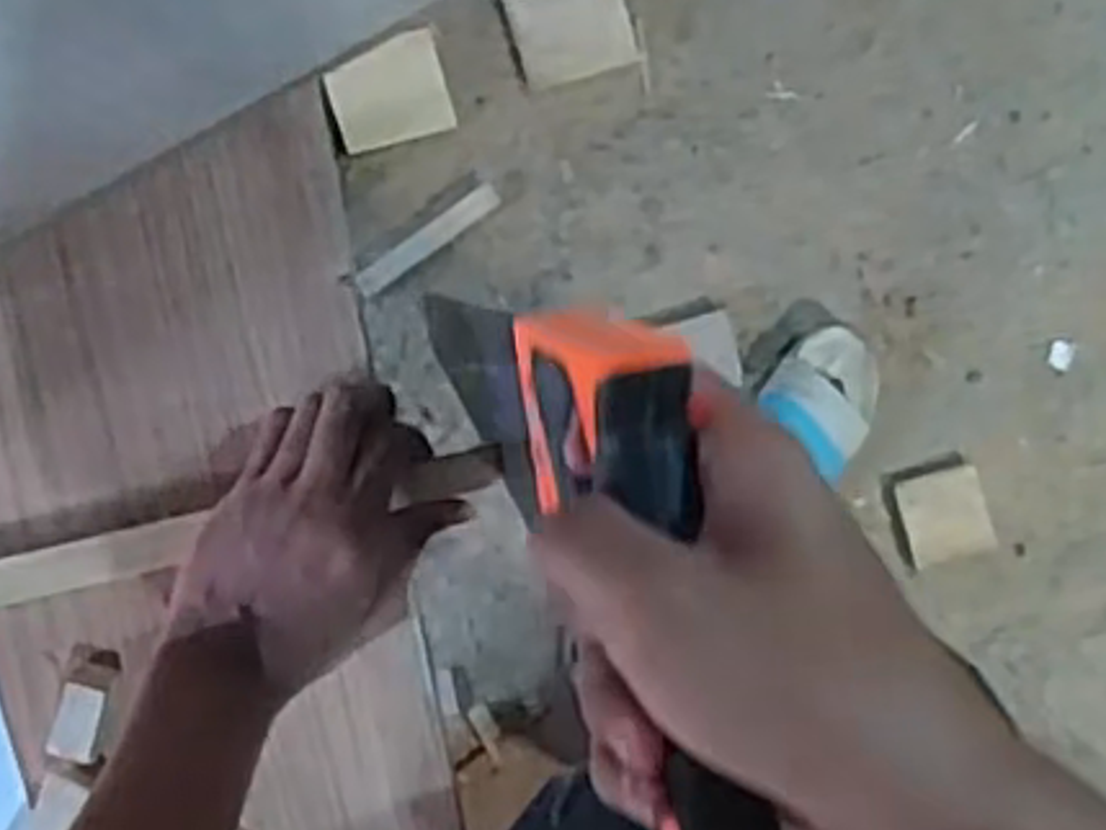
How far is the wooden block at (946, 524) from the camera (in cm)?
141.8
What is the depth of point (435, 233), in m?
1.347
